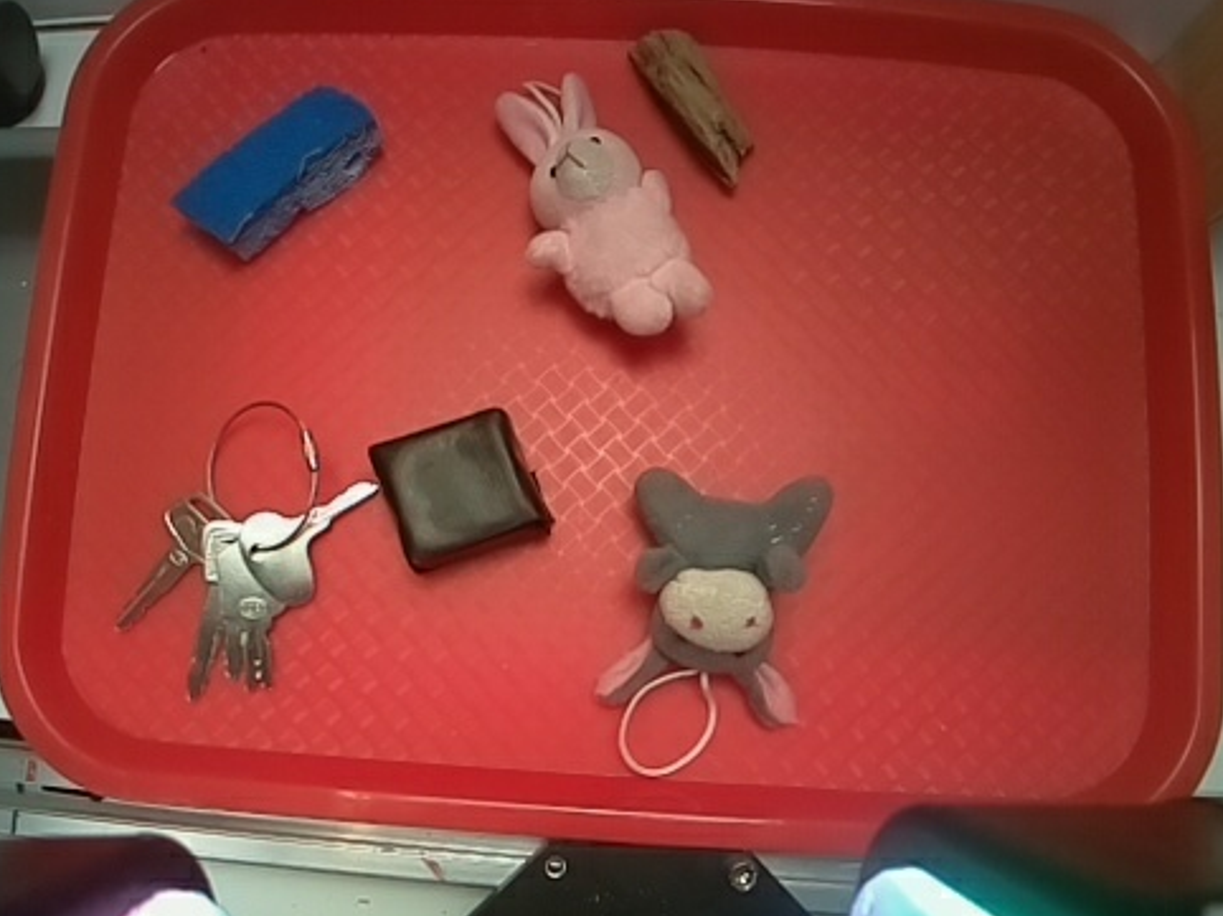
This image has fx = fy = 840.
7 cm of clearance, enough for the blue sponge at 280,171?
yes

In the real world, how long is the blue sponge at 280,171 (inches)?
approximately 2.9 in

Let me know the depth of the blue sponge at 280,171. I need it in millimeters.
approximately 294 mm

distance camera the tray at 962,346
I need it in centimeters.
approximately 29.6 cm

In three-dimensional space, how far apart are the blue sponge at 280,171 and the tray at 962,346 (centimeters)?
approximately 25.4 cm

